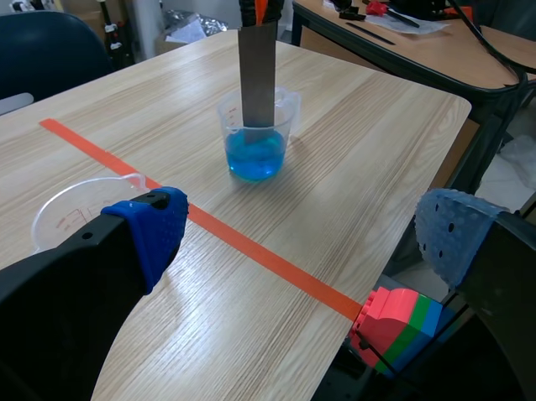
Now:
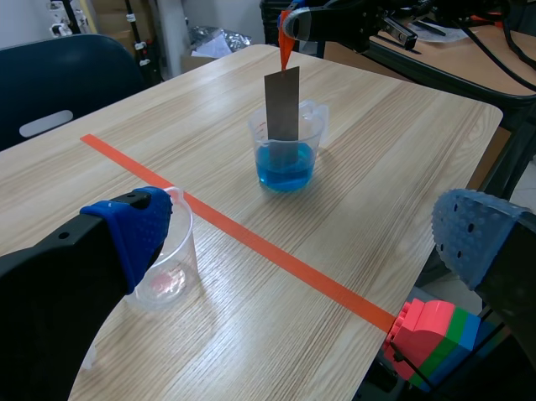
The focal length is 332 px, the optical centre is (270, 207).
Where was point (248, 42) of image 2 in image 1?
[224, 28]
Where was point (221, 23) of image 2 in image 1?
[197, 7]
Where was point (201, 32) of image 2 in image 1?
[176, 16]
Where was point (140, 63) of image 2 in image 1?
[111, 46]
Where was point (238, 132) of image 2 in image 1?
[209, 119]
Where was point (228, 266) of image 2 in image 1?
[194, 256]
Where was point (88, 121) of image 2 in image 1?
[49, 104]
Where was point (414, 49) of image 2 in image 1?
[388, 39]
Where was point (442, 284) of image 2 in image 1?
[413, 273]
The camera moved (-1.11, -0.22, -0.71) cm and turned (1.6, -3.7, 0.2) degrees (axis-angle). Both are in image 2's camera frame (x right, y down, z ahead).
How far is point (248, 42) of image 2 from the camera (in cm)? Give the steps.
Same point in image 1: (224, 28)
Lens distortion: small
Without the rotation = (224, 28) rotated by (-1.6, 3.7, -0.2) degrees = (246, 41)
Shift in x = 246 - 248 = -2 px, too small to triangulate
Estimated depth ≈ 232.1 cm
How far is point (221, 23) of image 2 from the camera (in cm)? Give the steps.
Same point in image 1: (197, 7)
Lens distortion: small
Without the rotation = (197, 7) rotated by (-1.6, 3.7, -0.2) degrees = (220, 22)
Shift in x = 220 - 221 = -1 px, too small to triangulate
Estimated depth ≈ 244.6 cm
